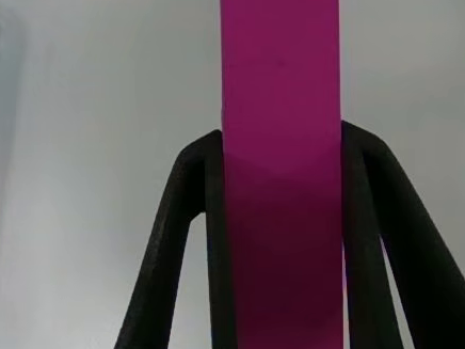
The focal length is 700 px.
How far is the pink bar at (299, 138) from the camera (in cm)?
12.4
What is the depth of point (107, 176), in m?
0.213
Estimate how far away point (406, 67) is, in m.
0.218
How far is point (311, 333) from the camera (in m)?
0.129
